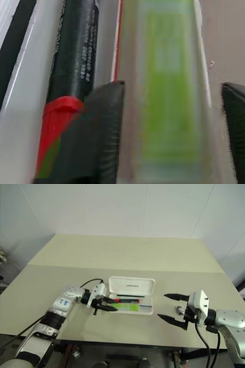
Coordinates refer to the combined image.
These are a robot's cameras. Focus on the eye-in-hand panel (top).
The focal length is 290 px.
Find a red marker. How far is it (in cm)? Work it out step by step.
Pixel: (76, 35)
Edges: (52, 63), (94, 71)
Apparent span = sqrt((94 - 52)**2 + (71 - 63)**2) = 43 px
True span ~ 1.7 cm
Distance from the camera = focal length * true span / apparent span = 290 * 1.7 / 43 = 11.5 cm
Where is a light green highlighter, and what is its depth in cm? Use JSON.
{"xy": [167, 64], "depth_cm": 11.8}
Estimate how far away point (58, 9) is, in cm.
15.6
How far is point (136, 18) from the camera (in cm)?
15.1
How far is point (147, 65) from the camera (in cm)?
11.9
